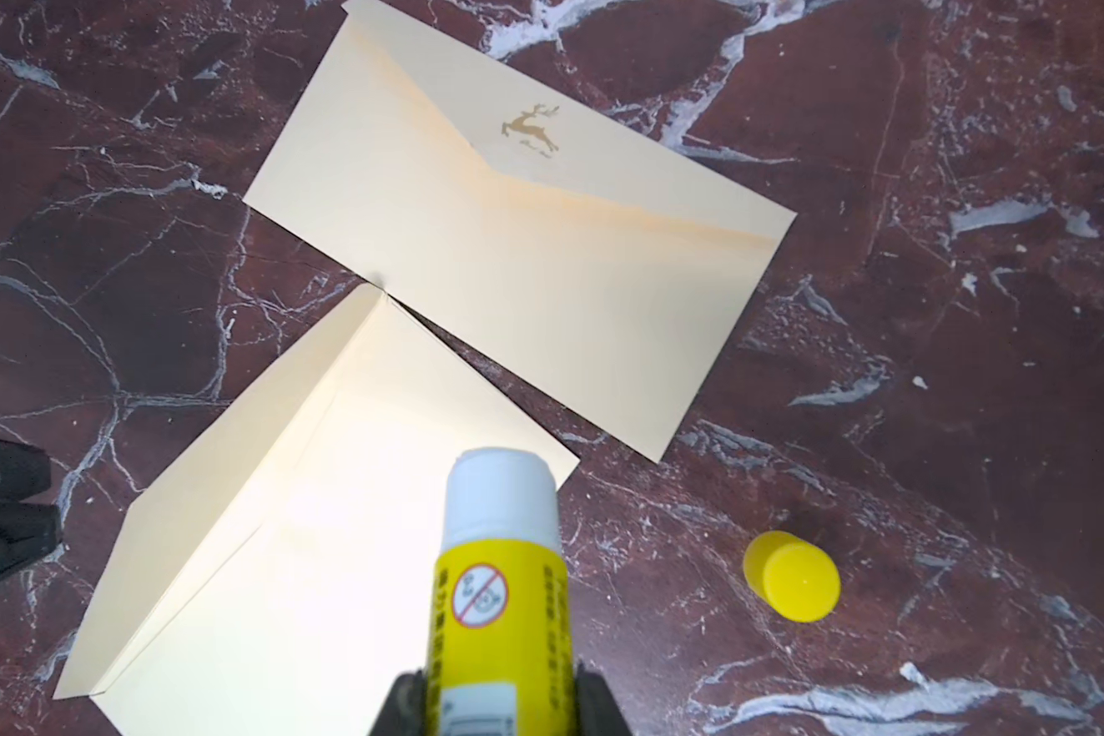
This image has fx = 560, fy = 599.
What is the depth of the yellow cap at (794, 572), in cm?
18.7
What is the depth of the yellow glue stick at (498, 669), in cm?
8.6
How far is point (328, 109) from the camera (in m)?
0.27
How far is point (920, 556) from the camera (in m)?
0.21
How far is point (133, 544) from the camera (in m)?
0.26
